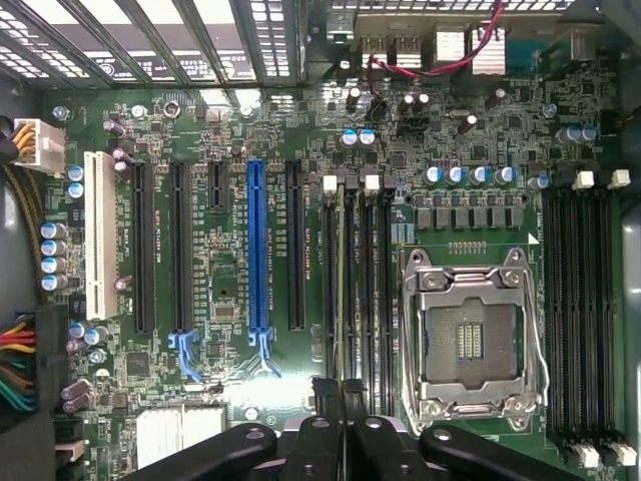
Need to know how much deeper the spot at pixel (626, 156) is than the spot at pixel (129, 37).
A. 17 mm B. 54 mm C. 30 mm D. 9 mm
B.

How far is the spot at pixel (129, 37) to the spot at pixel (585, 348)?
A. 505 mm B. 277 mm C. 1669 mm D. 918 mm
B.

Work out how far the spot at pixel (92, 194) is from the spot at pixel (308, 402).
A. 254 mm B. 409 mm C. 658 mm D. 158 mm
D.

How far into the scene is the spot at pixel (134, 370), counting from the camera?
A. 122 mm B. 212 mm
B.

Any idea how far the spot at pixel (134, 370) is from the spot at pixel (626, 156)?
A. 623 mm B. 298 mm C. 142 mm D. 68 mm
B.

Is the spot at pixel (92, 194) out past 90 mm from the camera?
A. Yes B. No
A.

